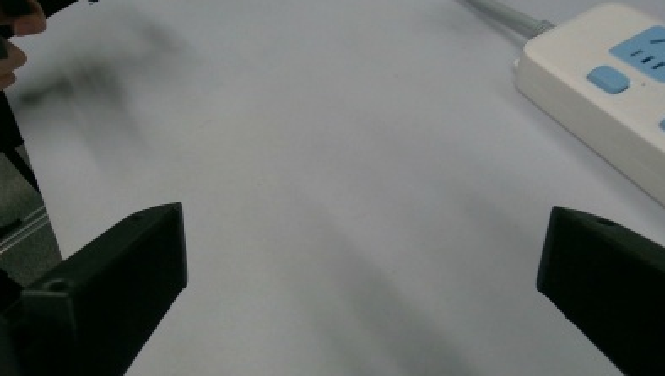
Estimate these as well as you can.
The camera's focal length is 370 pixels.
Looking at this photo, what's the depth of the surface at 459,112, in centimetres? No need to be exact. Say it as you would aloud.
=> Twenty-four centimetres.
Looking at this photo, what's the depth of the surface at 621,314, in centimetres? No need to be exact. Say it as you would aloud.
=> Seven centimetres.
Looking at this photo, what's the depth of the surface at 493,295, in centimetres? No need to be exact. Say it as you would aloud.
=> Eighteen centimetres.
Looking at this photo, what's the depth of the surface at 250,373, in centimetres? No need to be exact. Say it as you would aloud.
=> Eighteen centimetres.
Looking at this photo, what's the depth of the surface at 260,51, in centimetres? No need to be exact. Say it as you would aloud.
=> Thirty-two centimetres.
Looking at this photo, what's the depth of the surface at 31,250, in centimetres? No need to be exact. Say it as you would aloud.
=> One hundred twelve centimetres.
